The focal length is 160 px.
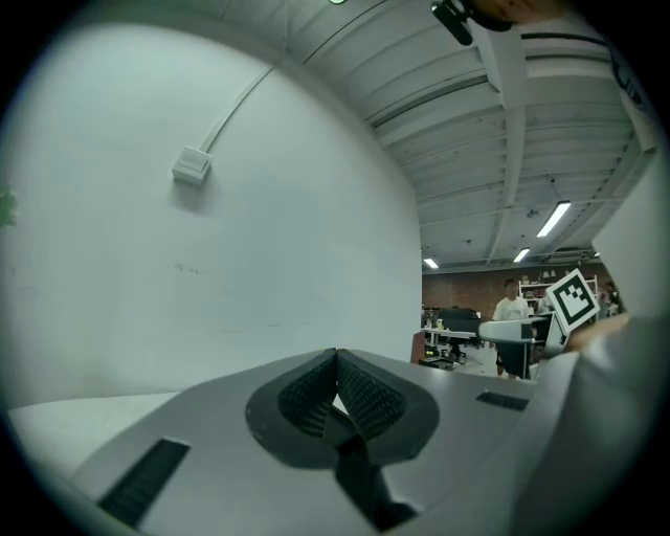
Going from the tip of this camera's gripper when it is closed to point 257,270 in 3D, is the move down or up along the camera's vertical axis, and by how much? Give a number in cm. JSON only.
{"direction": "up", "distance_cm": 5.1}

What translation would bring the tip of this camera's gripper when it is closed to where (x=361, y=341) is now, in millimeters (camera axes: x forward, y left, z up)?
(673, -140, -326)

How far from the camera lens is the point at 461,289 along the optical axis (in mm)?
4273

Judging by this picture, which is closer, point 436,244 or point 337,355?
point 337,355

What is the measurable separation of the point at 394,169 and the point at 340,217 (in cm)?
120.4

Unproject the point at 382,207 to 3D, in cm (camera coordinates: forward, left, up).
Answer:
(108.6, -35.9, 45.4)

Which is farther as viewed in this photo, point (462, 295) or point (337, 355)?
point (462, 295)

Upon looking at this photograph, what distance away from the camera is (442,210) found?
2.41 m

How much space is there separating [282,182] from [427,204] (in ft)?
8.74

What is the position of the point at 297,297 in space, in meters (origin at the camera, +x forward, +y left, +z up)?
(0.543, 0.125, -0.099)

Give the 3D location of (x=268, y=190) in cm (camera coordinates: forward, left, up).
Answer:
(48.8, 22.3, 27.4)

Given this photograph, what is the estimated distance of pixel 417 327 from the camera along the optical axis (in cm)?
147.9

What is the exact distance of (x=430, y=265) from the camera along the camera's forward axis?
453.4cm

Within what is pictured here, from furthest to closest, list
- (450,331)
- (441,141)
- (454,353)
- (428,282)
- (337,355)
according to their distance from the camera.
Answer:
(428,282), (454,353), (450,331), (441,141), (337,355)

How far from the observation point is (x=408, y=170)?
1.73 metres

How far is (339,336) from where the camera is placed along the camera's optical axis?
26.42 inches

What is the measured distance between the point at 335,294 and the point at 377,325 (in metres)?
0.41

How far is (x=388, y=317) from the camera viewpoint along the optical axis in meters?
1.02

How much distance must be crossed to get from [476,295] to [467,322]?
7.012ft

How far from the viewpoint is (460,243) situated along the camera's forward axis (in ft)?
11.58

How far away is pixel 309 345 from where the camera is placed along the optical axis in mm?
555

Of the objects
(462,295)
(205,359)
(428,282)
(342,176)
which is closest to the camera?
(205,359)

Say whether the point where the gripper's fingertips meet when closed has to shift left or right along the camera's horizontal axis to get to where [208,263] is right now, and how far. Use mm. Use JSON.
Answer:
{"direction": "left", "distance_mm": 338}

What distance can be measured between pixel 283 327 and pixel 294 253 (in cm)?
25.4

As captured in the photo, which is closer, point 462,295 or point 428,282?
point 462,295

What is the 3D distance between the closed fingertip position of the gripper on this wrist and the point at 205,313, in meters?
0.41

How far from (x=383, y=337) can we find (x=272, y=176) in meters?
1.05
